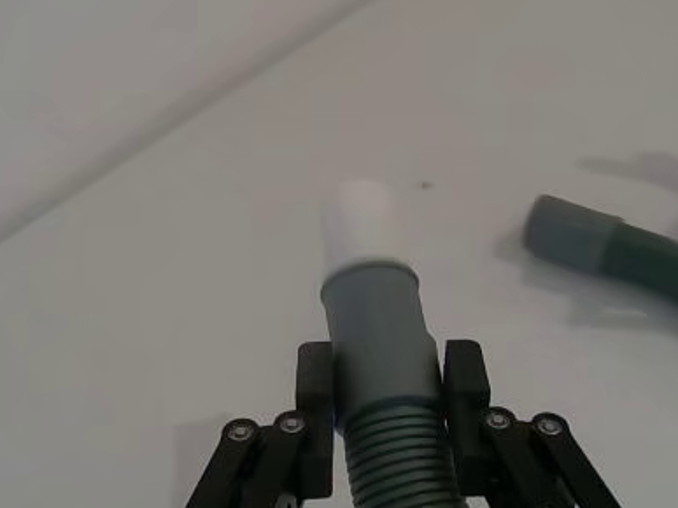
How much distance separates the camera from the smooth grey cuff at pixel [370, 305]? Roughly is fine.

about 17 cm

